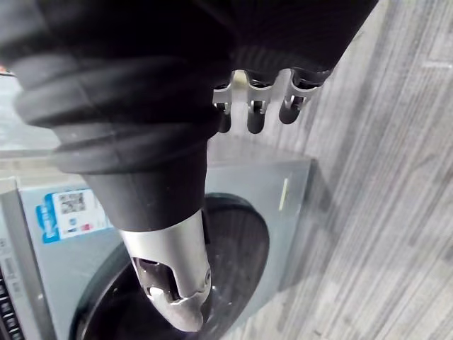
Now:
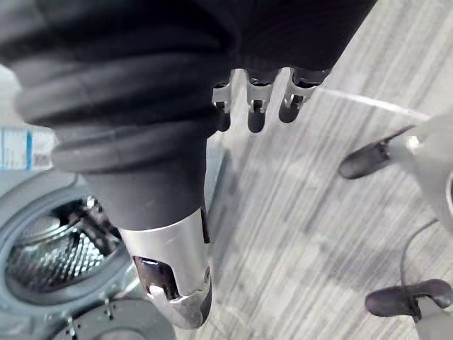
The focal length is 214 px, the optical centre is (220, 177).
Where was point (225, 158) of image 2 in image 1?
[309, 166]
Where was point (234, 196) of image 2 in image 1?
[328, 212]
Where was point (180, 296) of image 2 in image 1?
on the gripper
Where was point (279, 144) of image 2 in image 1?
[395, 140]
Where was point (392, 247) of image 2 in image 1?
out of view
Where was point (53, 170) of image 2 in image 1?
hidden
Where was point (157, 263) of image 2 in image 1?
on the gripper
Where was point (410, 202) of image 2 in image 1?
out of view
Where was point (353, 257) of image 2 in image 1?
out of view
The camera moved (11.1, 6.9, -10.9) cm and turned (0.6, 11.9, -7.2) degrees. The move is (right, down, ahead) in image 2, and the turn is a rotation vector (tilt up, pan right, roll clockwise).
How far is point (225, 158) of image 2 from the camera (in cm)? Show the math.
In image 1: (309, 166)
Lens distortion: small
Without the rotation = (309, 166) rotated by (-0.6, -11.9, 7.2) degrees = (261, 177)
Shift in x = 261 - 225 = 36 px
Pixels from centre = 261 - 220 = 41 px
Depth = (focal length * move right - pixels from centre * move ahead) / shift = (214 * 11.1 - 41 * (-10.9)) / 36 = (2375.4 - (-446.9)) / 36 = 2822.3 / 36 = 78.4 cm
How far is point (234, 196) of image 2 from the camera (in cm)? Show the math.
In image 1: (328, 212)
Lens distortion: small
Without the rotation = (328, 212) rotated by (-0.6, -11.9, 7.2) degrees = (272, 221)
Shift in x = 272 - 234 = 38 px
Pixels from centre = 272 - 220 = 52 px
Depth = (focal length * move right - pixels from centre * move ahead) / shift = (214 * 11.1 - 52 * (-10.9)) / 38 = (2375.4 - (-566.8)) / 38 = 2942.2 / 38 = 77.4 cm
